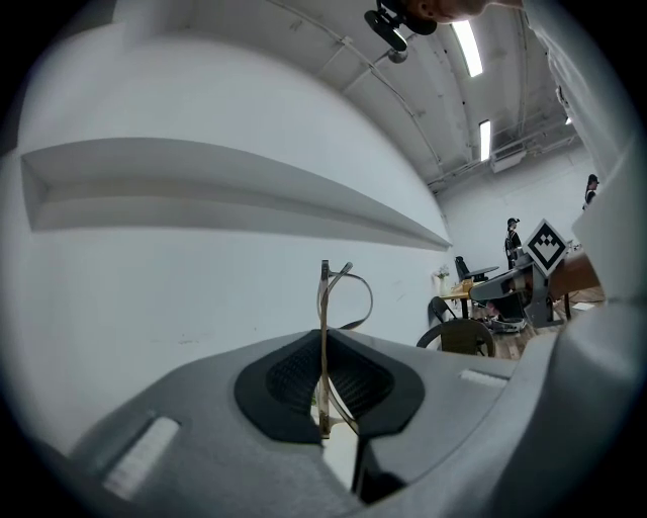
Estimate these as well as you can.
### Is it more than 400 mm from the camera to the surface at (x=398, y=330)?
yes

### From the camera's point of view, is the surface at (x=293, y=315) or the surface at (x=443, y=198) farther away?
the surface at (x=443, y=198)

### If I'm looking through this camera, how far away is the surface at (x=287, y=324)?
444 mm

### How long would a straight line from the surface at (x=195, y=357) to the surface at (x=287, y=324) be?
272 mm

